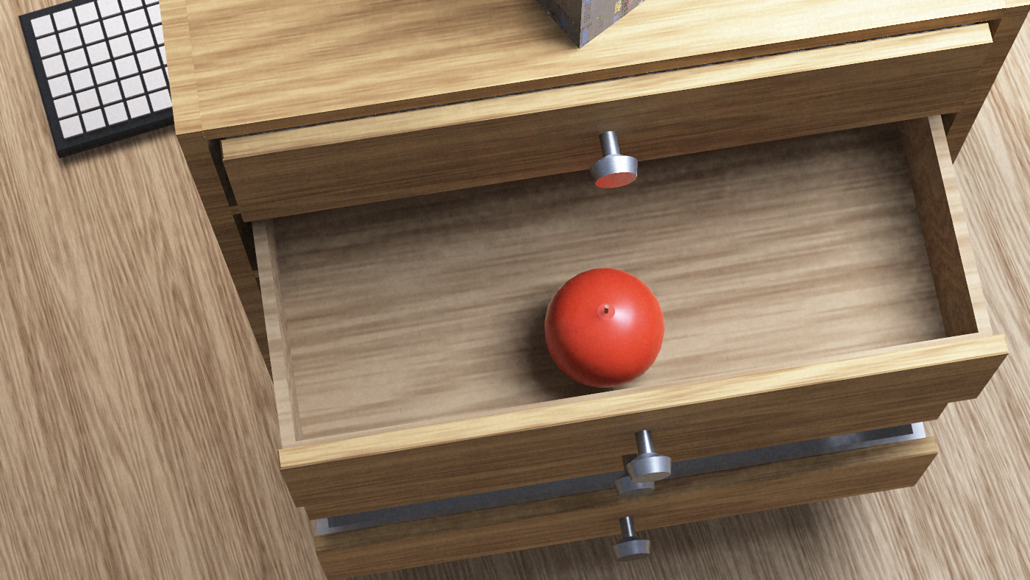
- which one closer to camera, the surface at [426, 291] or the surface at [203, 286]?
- the surface at [426, 291]
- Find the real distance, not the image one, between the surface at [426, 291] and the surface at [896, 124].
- 0.32m
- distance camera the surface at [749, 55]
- 1.26m
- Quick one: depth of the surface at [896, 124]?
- 1.49m
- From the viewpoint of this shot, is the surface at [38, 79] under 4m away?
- yes
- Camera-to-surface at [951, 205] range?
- 1.39m
